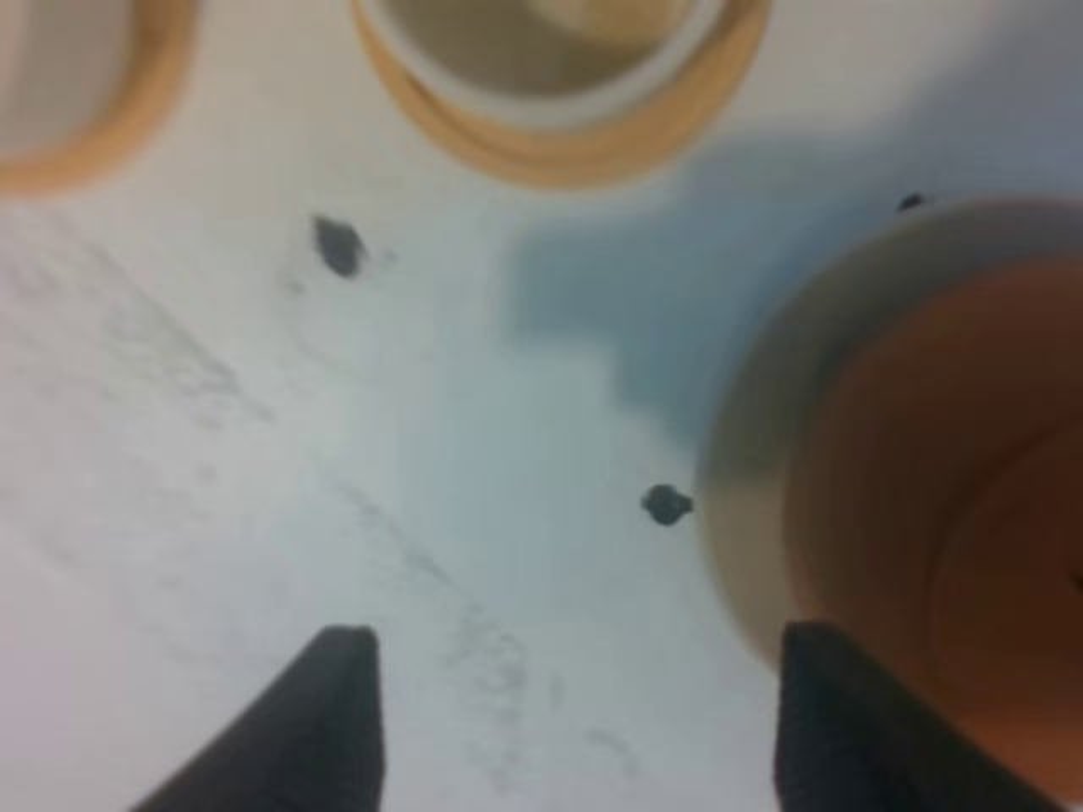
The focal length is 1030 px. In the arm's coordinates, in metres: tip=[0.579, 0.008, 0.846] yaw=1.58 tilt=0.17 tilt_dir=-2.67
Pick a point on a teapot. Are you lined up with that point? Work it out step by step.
Teapot: pixel (965, 508)
Where the gripper would land: (575, 456)
Gap right in the picture ≈ 0.053 m
Gap up in the picture ≈ 0.012 m, ignoring height (the point only appears below the landing spot because of the viewpoint)
Picture right, in the arm's axes = (cos(yaw), sin(yaw)) = (cos(1.58), sin(1.58)) = (-0.009, 1.000)
Picture up, in the arm's axes = (-sin(yaw), cos(yaw)) = (-1.000, -0.009)
Move = gap right * picture right + gap up * picture up = 0.053 * (-0.009, 1.000) + 0.012 * (-1.000, -0.009) = (-0.012, 0.053) m
New position = tip + move = (0.579, 0.008) + (-0.012, 0.053) = (0.567, 0.061) m
Distance to move = sqrt((-0.012)^2 + 0.053^2) = 0.054 m
Lined up (within 0.02 m)? 0.054 >= 0.02, so no
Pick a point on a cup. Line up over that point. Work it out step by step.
Cup: pixel (559, 43)
Where the gripper would land: (575, 456)
Gap right in the picture ≈ -0.005 m
Gap up in the picture ≈ 0.075 m
Picture right, in the arm's axes = (cos(yaw), sin(yaw)) = (cos(1.58), sin(1.58)) = (-0.009, 1.000)
Picture up, in the arm's axes = (-sin(yaw), cos(yaw)) = (-1.000, -0.009)
Move = gap right * picture right + gap up * picture up = -0.005 * (-0.009, 1.000) + 0.075 * (-1.000, -0.009) = (-0.075, -0.006) m
New position = tip + move = (0.579, 0.008) + (-0.075, -0.006) = (0.504, 0.002) m
Distance to move = sqrt((-0.075)^2 + (-0.006)^2) = 0.075 m
Lined up before the move (within 0.02 m)? 0.075 >= 0.02, so no
